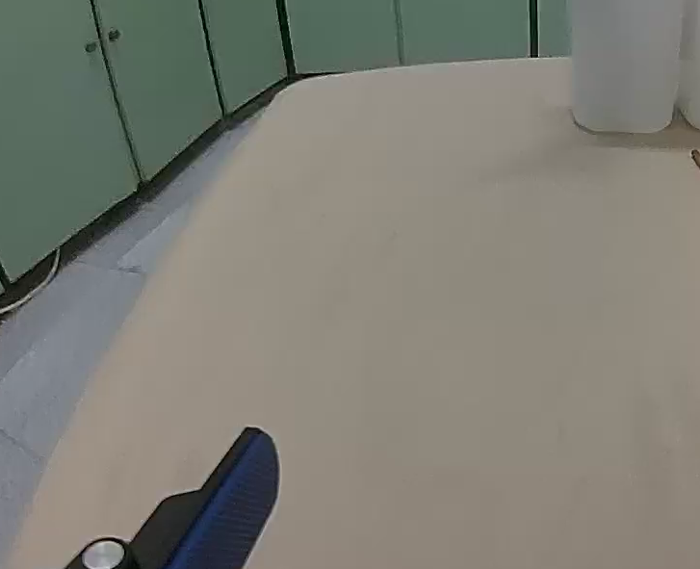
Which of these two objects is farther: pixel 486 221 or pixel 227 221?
pixel 227 221

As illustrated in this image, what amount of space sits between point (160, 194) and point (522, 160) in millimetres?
1461

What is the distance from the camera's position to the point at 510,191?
291 millimetres

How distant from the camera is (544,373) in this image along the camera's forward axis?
0.626 feet

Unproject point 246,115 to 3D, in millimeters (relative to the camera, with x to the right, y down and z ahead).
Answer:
(-385, -584, 2010)

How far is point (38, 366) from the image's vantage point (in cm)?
109.9

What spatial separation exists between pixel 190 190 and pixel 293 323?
4.790 ft

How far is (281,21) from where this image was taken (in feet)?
6.746

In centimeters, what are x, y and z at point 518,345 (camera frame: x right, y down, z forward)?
(6.0, 2.2, 20.5)

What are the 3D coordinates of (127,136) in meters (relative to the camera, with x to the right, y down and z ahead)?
(-0.617, -0.383, 1.485)

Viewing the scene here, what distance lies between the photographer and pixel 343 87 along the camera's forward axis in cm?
47.4

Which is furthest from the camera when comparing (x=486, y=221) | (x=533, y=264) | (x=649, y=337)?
(x=486, y=221)

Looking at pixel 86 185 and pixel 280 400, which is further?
pixel 86 185

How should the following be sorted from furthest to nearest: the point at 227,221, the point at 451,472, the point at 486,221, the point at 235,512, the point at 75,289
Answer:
the point at 75,289 → the point at 227,221 → the point at 486,221 → the point at 451,472 → the point at 235,512

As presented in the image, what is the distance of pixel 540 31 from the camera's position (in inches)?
65.85

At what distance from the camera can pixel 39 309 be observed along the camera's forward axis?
126.7 cm

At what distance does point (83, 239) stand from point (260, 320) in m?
1.444

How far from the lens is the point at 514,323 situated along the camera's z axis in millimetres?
213

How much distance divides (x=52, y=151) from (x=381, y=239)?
130.4cm

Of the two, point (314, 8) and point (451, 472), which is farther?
point (314, 8)

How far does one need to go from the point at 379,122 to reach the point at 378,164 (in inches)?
2.55

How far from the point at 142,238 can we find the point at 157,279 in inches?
48.52

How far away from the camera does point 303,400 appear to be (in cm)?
20.4
